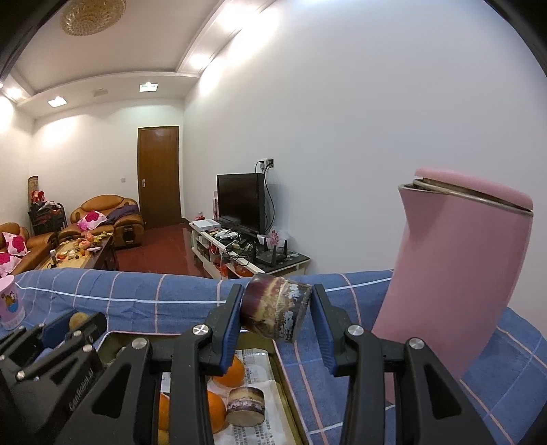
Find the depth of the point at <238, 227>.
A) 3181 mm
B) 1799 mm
B) 1799 mm
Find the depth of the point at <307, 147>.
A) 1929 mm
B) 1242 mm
B) 1242 mm
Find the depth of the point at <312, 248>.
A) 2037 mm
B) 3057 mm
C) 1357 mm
C) 1357 mm
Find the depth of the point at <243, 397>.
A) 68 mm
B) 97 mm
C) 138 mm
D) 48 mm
C) 138 mm
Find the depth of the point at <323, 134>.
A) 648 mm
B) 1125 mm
B) 1125 mm
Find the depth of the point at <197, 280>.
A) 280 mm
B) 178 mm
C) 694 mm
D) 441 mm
A) 280 mm
